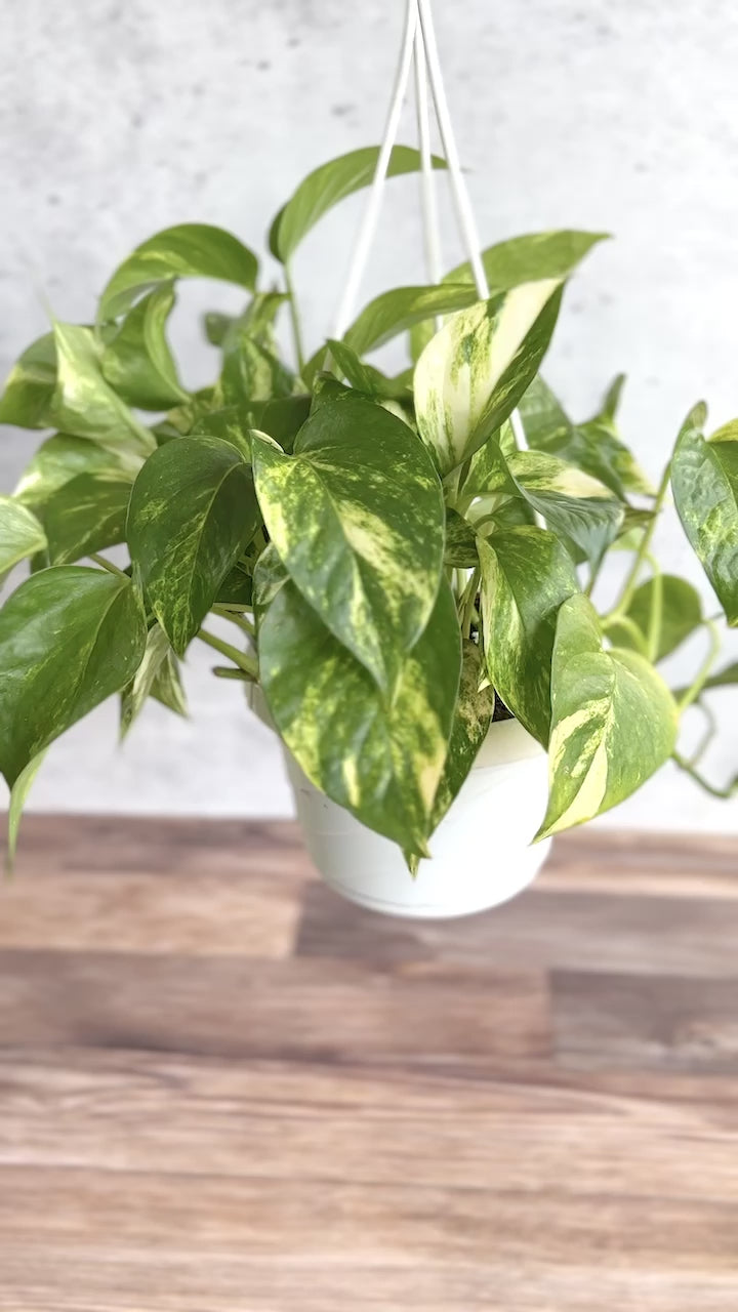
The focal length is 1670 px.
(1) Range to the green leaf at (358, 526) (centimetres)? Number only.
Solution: 72.9
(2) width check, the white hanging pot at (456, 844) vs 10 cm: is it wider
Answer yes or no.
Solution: Yes.
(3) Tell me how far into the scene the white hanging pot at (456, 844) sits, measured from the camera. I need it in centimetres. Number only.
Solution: 89.2
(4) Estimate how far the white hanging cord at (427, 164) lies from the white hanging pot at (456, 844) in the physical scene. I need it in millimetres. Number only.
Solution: 364
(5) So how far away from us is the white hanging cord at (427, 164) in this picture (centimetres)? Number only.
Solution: 89.3
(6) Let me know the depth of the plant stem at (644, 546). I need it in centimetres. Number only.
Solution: 100.0
